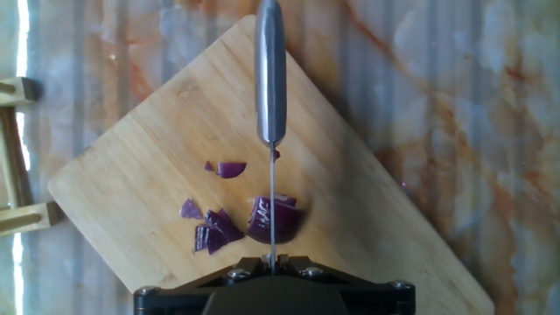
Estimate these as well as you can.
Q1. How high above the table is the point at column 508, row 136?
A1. 0 mm

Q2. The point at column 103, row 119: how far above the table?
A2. 0 mm

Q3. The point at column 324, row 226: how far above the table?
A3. 17 mm

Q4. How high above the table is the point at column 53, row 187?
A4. 18 mm

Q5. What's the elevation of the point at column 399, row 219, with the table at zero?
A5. 17 mm

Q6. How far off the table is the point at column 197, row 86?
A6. 17 mm

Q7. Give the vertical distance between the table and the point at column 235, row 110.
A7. 17 mm

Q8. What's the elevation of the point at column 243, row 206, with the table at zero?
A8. 18 mm

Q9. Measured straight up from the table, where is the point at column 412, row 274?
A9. 17 mm

